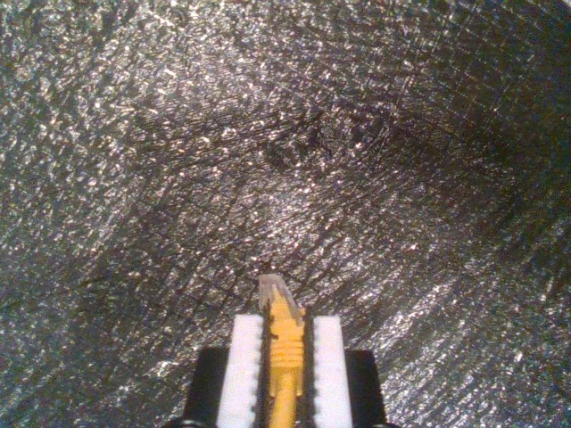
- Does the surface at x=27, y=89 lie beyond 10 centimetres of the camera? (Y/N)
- Y
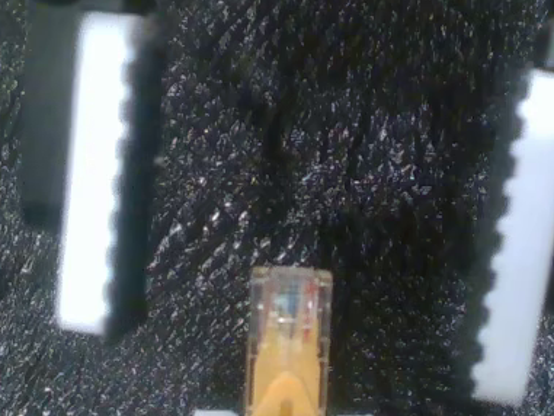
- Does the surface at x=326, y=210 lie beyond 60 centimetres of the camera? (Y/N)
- N
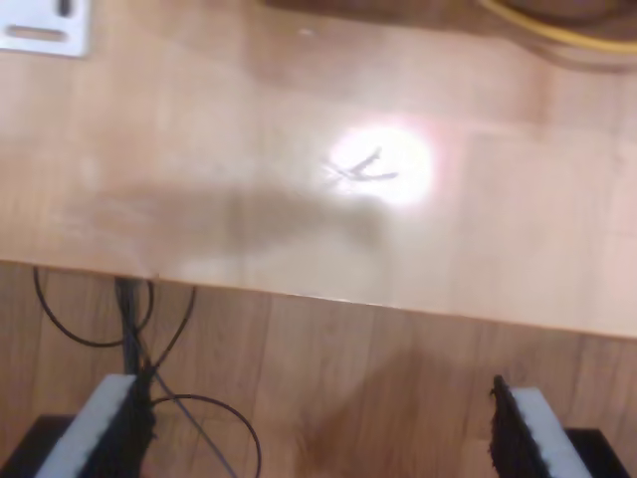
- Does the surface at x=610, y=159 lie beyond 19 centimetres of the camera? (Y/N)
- Y
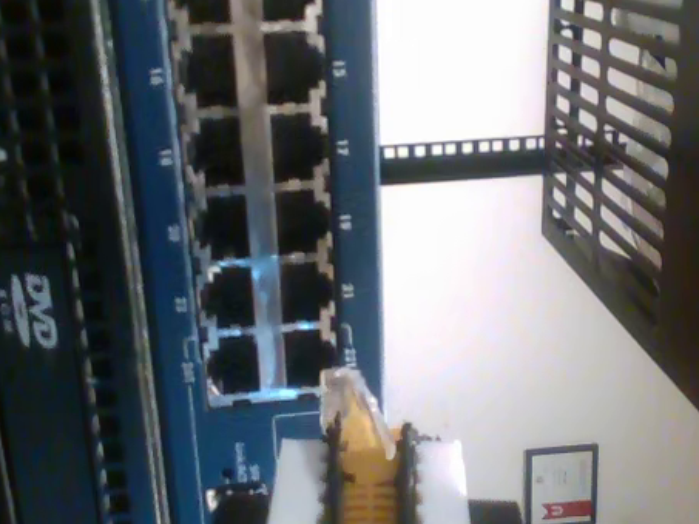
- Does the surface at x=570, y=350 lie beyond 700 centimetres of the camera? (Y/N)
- N
